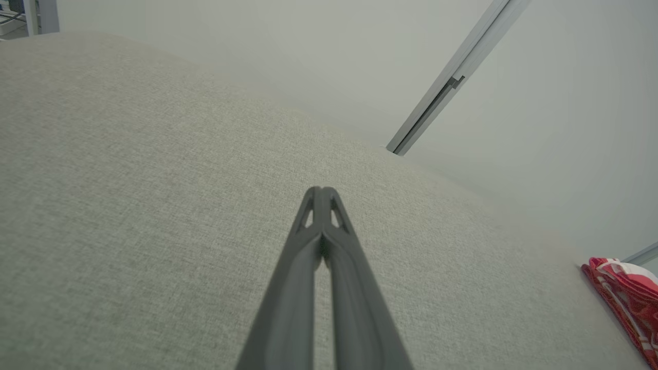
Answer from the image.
(1) what's the gap in depth from the spot at column 103, row 304 to the spot at column 181, row 125
Solution: Depth difference is 119 millimetres.
(2) Depth check: is the spot at column 289, row 198 in front of the spot at column 187, row 347 from the camera's point of view?
Solution: No.
(3) Depth ordering question: the spot at column 410, row 85 in front of the spot at column 563, row 208 relative to the camera?
Solution: Yes.
(4) In this picture, how far from the camera is the spot at column 518, row 169?
Solution: That's 755 millimetres.
(5) Measure how far the spot at column 518, row 169 and the spot at column 181, row 125 are from each other.
Solution: Estimated: 884 millimetres.
